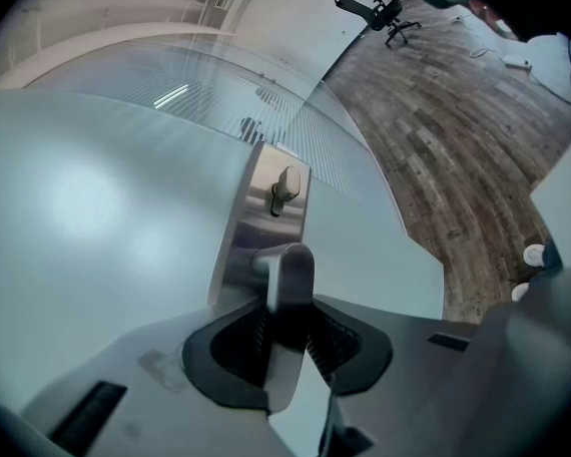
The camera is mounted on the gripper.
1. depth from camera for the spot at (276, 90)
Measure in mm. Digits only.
809
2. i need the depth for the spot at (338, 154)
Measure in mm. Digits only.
771
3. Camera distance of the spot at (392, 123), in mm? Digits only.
1098
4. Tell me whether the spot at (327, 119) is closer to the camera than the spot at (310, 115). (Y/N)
N
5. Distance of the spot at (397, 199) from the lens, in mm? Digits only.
978
